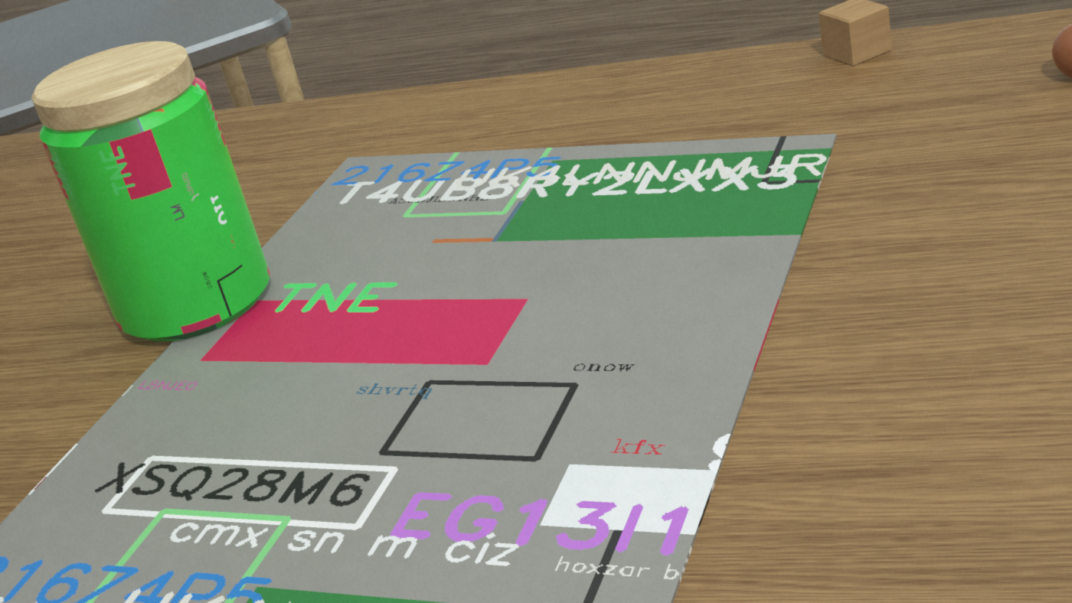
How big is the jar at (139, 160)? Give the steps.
Physical size: about 14.3 cm
Endpoints: (101, 51), (200, 334)
Size in the image = sqrt((200 - 101)^2 + (334 - 51)^2) = 300 px
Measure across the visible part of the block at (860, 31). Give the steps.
Physical size: about 3.9 cm
Endpoints: (821, 35), (890, 29)
Size in the image = sqrt((890 - 821)^2 + (35 - 29)^2) = 69 px
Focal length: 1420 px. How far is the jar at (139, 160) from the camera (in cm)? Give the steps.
Distance = focal length * physical size / size in the image = 1420 * 14.3 / 300 = 67.7 cm
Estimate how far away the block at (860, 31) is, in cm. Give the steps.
Distance = focal length * physical size / size in the image = 1420 * 3.9 / 69 = 80.3 cm
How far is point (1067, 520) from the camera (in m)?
0.459
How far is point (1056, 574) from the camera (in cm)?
43.9
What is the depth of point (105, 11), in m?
1.898
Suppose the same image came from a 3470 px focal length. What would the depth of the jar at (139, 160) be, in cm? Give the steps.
Distance = focal length * physical size / size in the image = 3470 * 14.3 / 300 = 165.4 cm
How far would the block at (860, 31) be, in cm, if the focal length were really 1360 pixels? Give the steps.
Distance = focal length * physical size / size in the image = 1360 * 3.9 / 69 = 76.9 cm
